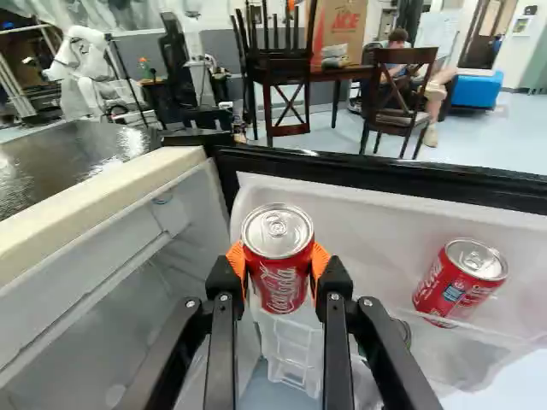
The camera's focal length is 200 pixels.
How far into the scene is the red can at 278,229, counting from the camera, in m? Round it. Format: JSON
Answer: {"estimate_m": 0.16}
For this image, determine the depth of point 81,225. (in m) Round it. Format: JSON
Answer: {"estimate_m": 0.17}
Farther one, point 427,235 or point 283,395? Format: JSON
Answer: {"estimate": "point 283,395"}
